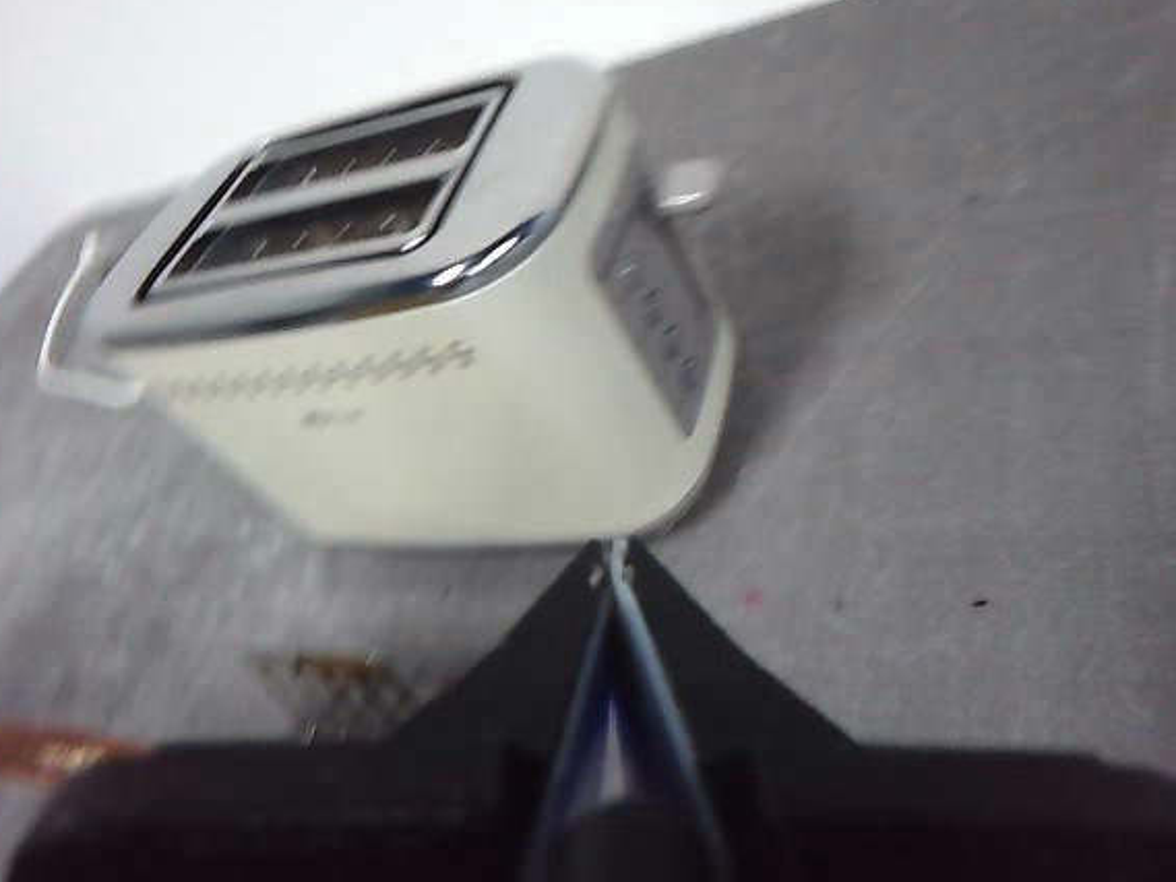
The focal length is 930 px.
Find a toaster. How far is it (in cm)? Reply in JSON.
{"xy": [428, 312], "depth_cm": 32.3}
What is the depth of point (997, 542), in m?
0.366
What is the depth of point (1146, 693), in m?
0.310
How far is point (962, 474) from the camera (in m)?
0.392
